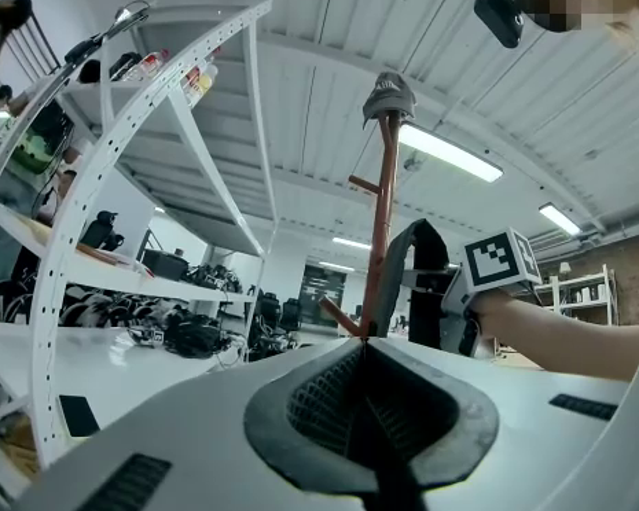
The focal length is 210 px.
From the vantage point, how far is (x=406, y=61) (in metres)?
1.139

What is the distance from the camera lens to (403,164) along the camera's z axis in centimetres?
229.2

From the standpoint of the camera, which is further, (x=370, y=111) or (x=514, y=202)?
(x=514, y=202)

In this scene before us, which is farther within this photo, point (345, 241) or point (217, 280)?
point (345, 241)

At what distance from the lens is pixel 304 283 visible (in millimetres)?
5651

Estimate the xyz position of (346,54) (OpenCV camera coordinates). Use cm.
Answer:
(14.1, -157.2, 119.8)

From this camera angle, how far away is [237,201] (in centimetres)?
200.0

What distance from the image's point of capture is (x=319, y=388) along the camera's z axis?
0.078 m

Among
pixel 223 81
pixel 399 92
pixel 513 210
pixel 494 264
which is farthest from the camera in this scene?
pixel 513 210

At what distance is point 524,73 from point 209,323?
3.267m

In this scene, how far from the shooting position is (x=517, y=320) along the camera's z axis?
0.156m

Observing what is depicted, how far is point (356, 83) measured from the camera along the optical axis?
1.472 metres

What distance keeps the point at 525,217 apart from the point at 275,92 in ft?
13.515

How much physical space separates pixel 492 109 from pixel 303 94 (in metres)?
1.841

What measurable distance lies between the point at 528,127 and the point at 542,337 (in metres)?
2.424

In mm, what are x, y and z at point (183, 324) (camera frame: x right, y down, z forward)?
(-869, 442, 1227)

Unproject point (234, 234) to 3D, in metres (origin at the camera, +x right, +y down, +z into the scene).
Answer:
(-0.596, -0.141, 1.435)

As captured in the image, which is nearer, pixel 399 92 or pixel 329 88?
pixel 399 92

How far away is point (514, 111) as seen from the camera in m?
1.102

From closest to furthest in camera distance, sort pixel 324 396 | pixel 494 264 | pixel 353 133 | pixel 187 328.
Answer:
pixel 324 396 → pixel 494 264 → pixel 187 328 → pixel 353 133

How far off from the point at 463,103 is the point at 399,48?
0.774 metres

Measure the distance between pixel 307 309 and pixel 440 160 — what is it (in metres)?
4.919

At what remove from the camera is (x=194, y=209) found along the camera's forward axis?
1.195m
